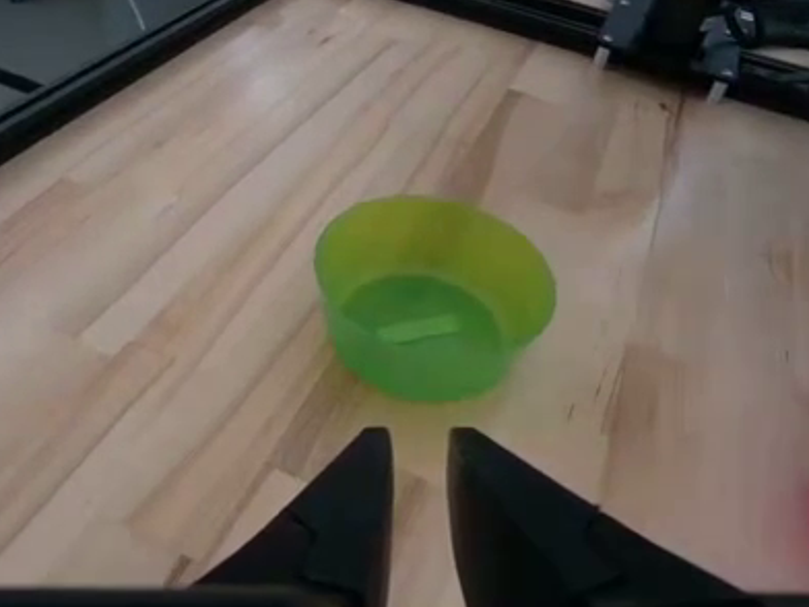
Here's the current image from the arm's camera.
Query: Across, is the green bowl at (436, 279) bigger than 7 centimetres?
Result: Yes
Query: Distance of the green bowl at (436, 279) from the lens (cm)? Say it as you would aloud.
Result: Thirty-eight centimetres
